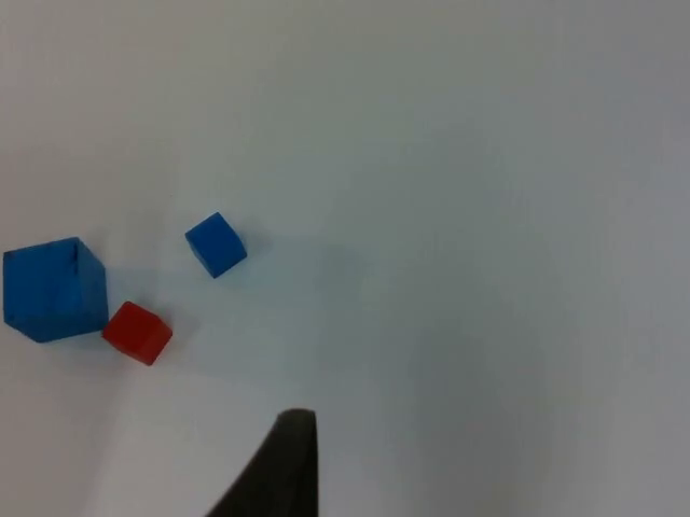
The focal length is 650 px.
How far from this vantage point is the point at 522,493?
1.323ft

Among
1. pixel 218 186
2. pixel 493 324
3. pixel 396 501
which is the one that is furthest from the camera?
pixel 218 186

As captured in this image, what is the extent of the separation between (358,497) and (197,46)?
1.273ft

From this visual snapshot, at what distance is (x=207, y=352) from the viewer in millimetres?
450

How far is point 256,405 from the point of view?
43.3 centimetres

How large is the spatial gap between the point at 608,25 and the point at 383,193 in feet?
0.806

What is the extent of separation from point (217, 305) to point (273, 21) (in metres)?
0.264

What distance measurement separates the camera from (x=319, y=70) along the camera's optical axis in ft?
1.785

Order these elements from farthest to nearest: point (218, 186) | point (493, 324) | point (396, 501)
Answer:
point (218, 186) > point (493, 324) > point (396, 501)

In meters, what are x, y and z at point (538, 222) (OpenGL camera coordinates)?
(0.141, 0.040, -0.479)

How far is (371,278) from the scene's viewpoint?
467mm

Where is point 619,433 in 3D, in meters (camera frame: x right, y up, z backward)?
(0.172, -0.098, -0.415)

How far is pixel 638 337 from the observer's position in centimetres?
44.0

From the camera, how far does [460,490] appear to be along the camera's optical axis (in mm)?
406

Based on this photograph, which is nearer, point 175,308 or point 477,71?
point 175,308

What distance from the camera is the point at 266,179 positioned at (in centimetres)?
50.4

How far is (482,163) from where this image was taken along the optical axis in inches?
19.74

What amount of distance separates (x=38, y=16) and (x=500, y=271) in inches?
17.92

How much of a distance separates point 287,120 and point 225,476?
27.6 centimetres

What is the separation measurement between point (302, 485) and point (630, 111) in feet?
1.663

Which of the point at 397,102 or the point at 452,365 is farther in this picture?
the point at 397,102

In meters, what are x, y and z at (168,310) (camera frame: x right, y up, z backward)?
(-0.123, -0.024, -0.464)
